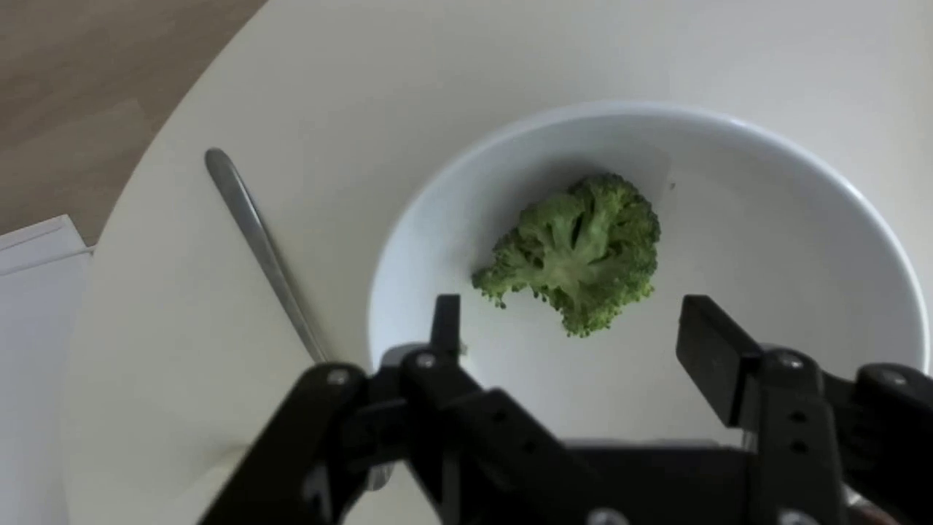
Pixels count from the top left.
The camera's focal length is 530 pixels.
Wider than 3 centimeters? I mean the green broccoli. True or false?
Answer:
True
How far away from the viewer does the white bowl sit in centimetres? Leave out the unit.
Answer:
18.2
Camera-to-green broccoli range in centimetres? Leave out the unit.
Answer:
19.2
